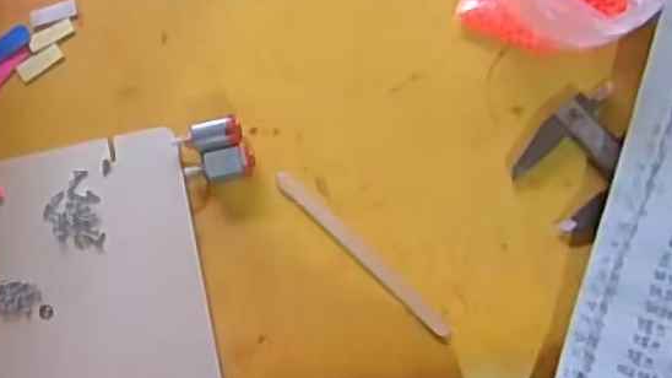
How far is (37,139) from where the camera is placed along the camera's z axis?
0.414 metres

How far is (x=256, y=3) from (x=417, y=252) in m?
0.168

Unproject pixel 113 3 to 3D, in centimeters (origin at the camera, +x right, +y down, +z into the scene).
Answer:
(-13.1, -10.9, 43.0)

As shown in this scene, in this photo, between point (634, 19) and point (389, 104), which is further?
point (389, 104)

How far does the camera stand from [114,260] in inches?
15.78

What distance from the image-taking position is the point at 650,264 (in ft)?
1.340

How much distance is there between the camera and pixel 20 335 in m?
0.392

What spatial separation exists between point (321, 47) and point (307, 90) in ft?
0.087

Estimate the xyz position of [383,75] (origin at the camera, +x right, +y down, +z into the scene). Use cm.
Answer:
(2.4, -6.3, 43.2)

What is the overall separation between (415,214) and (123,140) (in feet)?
0.547

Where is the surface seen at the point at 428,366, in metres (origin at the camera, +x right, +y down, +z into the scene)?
(0.047, 0.094, 0.408)

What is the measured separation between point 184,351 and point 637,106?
26.8cm

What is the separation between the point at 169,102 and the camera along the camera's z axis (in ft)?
1.383

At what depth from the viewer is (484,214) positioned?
421 mm

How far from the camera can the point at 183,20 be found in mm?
432

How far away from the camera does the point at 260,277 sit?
1.331 ft

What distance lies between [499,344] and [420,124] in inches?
4.92

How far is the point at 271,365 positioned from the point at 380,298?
0.224ft

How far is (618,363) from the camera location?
1.322ft

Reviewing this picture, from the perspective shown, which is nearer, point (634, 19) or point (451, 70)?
point (634, 19)
